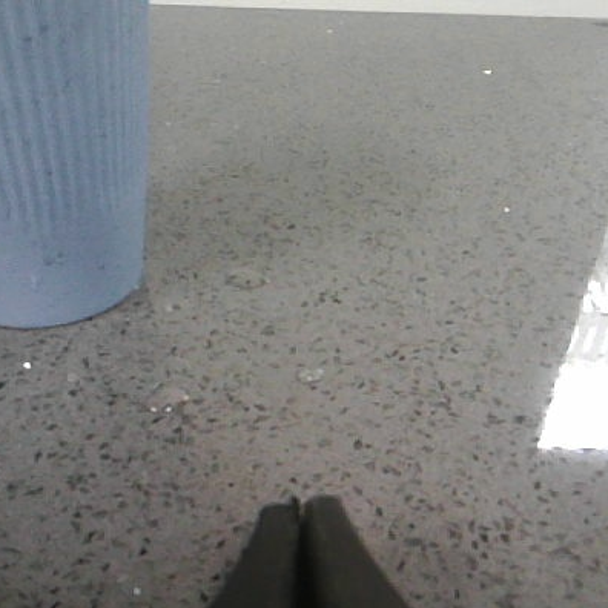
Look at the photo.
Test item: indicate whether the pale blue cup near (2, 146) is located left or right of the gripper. Left.
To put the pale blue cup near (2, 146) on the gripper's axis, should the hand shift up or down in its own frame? Up.
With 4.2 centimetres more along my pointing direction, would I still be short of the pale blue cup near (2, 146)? Yes.
